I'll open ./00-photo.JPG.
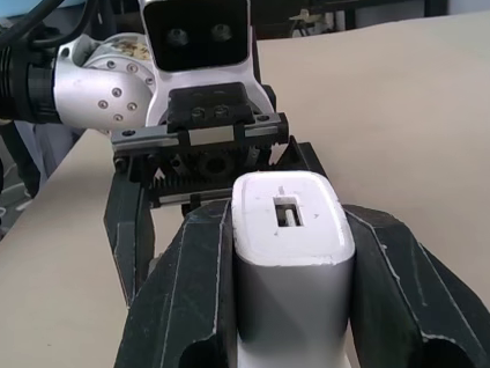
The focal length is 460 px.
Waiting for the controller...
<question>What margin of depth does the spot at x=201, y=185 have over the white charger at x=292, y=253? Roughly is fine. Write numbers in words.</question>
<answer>Thirteen centimetres</answer>
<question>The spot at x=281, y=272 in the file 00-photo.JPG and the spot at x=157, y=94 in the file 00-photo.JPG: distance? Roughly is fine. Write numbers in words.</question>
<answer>Sixteen centimetres</answer>
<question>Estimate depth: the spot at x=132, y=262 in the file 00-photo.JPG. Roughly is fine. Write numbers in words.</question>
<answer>Sixteen centimetres</answer>
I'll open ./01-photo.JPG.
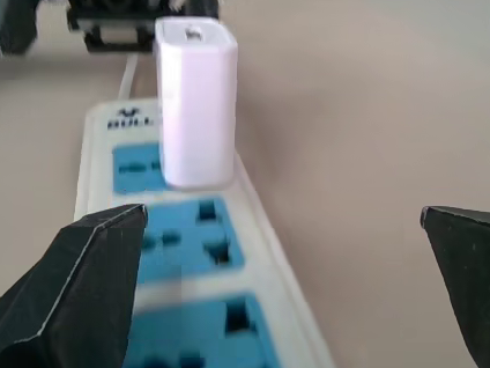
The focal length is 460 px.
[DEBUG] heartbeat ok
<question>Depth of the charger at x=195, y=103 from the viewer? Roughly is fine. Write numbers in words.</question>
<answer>Fifteen centimetres</answer>
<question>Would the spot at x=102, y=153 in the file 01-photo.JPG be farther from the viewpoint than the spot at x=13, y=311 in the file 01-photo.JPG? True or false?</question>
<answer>True</answer>
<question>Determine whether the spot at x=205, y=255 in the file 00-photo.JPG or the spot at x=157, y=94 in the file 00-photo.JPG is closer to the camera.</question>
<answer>The spot at x=205, y=255 in the file 00-photo.JPG</answer>
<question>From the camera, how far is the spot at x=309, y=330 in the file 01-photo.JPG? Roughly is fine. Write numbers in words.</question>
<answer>Twelve centimetres</answer>
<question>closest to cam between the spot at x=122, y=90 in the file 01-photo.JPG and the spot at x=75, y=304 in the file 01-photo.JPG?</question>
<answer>The spot at x=75, y=304 in the file 01-photo.JPG</answer>
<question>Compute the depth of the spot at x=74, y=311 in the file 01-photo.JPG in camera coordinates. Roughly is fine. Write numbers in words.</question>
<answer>Six centimetres</answer>
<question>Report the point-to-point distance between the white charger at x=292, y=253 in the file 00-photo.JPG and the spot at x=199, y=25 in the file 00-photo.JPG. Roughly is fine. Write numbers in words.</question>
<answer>Thirteen centimetres</answer>
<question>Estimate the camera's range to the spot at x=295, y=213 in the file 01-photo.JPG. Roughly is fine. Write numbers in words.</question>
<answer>Twenty-one centimetres</answer>
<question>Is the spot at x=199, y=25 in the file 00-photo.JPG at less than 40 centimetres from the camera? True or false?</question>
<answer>True</answer>
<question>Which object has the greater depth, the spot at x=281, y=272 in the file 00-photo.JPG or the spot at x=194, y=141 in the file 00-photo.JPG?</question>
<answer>The spot at x=194, y=141 in the file 00-photo.JPG</answer>
